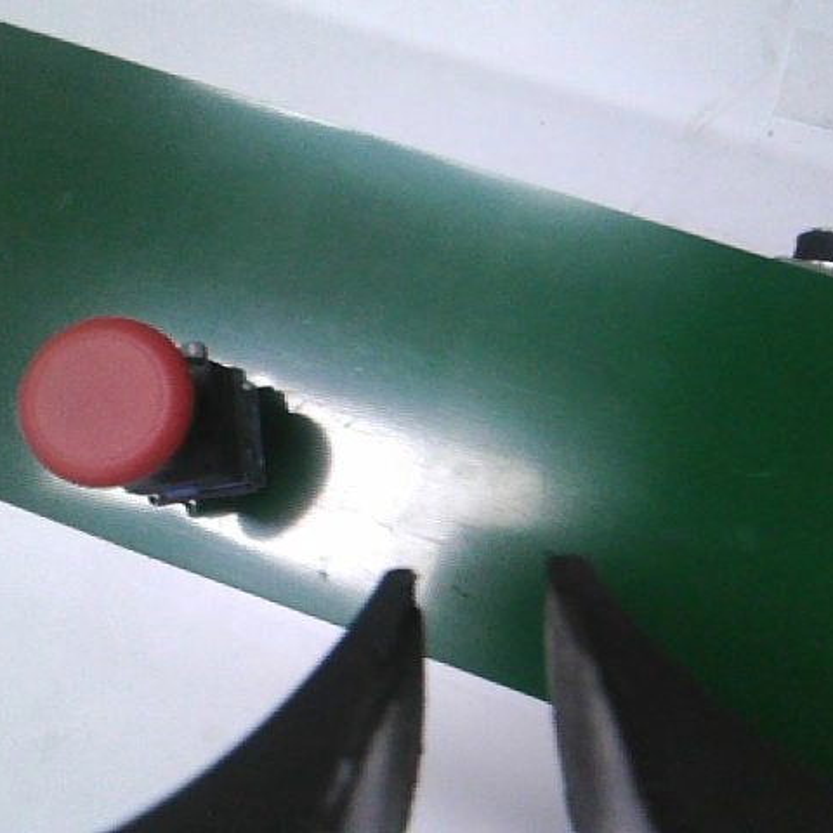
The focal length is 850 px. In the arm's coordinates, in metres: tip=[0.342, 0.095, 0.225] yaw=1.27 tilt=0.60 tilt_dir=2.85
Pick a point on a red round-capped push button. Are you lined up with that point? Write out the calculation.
Red round-capped push button: pixel (106, 391)
Spot straight below the gripper: (500, 616)
Error right in the picture ≈ -0.082 m
Error up in the picture ≈ 0.049 m
Picture right, in the arm's axes = (cos(yaw), sin(yaw)) = (cos(1.27), sin(1.27)) = (0.296, 0.955)
Picture up, in the arm's axes = (-sin(yaw), cos(yaw)) = (-0.955, 0.296)
Move = error right * picture right + error up * picture up = -0.082 * (0.296, 0.955) + 0.049 * (-0.955, 0.296) = (-0.071, -0.064) m
Target = tip + move = (0.342, 0.095) + (-0.071, -0.064) = (0.271, 0.031) m
Length of the move = sqrt((-0.071)^2 + (-0.064)^2) = 0.096 m
Lined up (within 0.02 m)? 0.096 >= 0.02, so no
